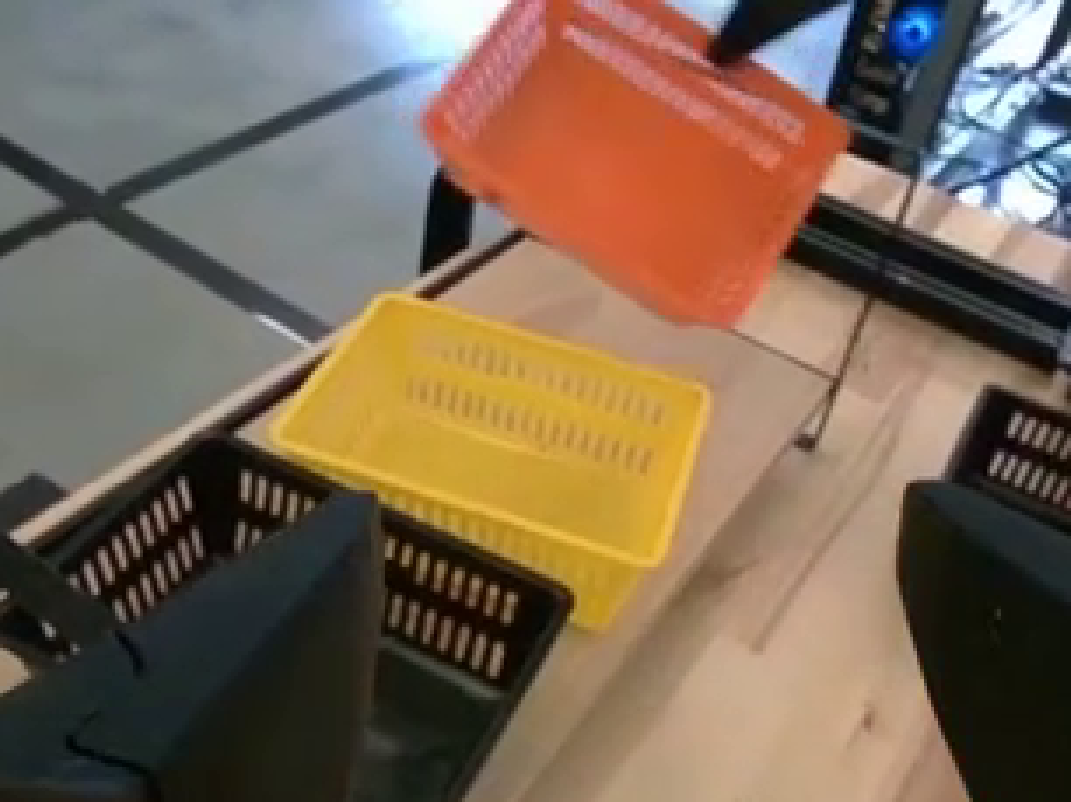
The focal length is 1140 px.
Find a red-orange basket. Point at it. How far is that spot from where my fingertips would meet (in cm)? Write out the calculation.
Where the fingertips would meet: pixel (641, 539), depth ≈ 11.0 cm
Red-orange basket: pixel (628, 141), depth ≈ 49.6 cm
Forward = object depth − fingertip depth = 49.6 − 11.0 = 38.6 cm
Right of the fingertips ≈ 3.0 cm
Down from the fingertips ≈ -10.6 cm
Distance = √(forward² + right² + down²) = √(38.6² + 3.0² + (-10.6)²) = 40.1 cm
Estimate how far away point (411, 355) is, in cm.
50.4
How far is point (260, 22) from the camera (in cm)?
313.7
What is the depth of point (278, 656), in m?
0.075
